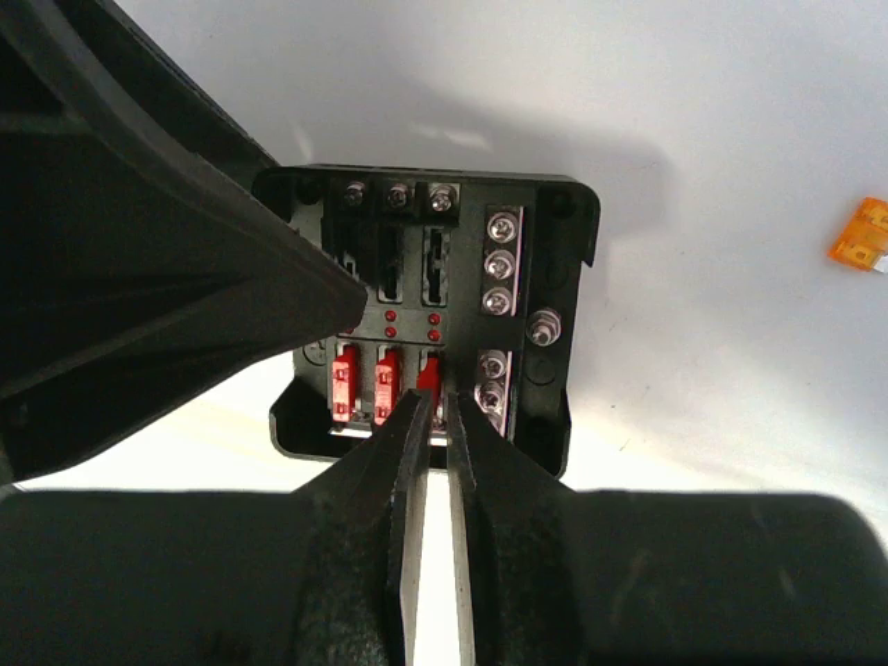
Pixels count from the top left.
Project the fingertip-to-tiny orange plastic fuse at pixel column 862, row 246 vector onto the approach axis: how long is it? Tell me briefly.
=> Something like 40 mm.
Is the gripper more to the left than the small red fuse at pixel column 343, row 368 is?
=> No
Looking at the image, how far left or right of the fingertips is the tiny orange plastic fuse at pixel column 862, row 246? Tell me briefly.
=> Looks like 127 mm to the right.
